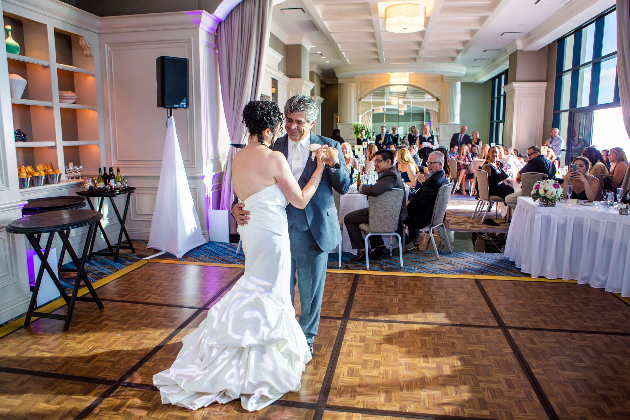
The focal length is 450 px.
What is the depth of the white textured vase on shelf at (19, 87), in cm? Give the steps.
Opposite edges: (17, 74), (17, 98)
Actual size ≈ 25.3 cm
Apparent size = 98 - 74 = 24 px
Depth = focal length · actual size / apparent size = 450 · 25.3 / 24 = 474.4 cm
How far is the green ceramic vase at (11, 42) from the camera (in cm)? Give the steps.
Opposite edges: (10, 25), (13, 53)
Actual size ≈ 29.3 cm
Apparent size = √((13 - 10)² + (53 - 25)²) = 28 px
Depth = focal length · actual size / apparent size = 450 · 29.3 / 28 = 470.9 cm
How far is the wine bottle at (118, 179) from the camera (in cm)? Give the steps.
Opposite edges: (119, 167), (117, 187)
Actual size ≈ 24.6 cm
Apparent size = √((119 - 117)² + (187 - 167)²) = 20 px
Depth = focal length · actual size / apparent size = 450 · 24.6 / 20 = 553.5 cm
